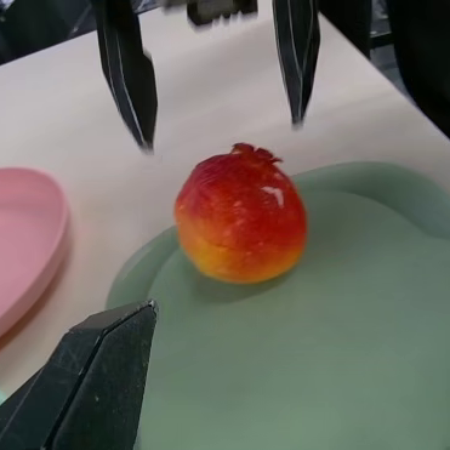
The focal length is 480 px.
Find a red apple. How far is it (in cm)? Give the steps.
Position in the image: (243, 218)
Edges: (209, 158), (269, 279)
Size in pixels = √((269 − 209)² + (279 − 158)²) = 135 px
Real size ≈ 6.7 cm
Distance = focal length × real size ÷ size in pixels = 480 × 6.7 ÷ 135 = 23.8 cm
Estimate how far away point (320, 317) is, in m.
0.240
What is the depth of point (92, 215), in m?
0.339
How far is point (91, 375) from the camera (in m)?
0.069
